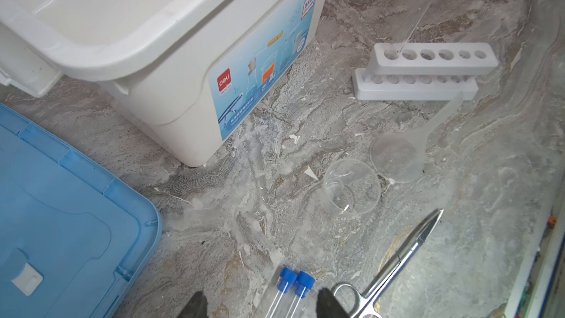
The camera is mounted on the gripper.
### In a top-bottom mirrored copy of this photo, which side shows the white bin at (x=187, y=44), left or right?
left

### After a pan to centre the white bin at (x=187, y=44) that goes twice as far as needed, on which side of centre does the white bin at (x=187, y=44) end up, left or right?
right

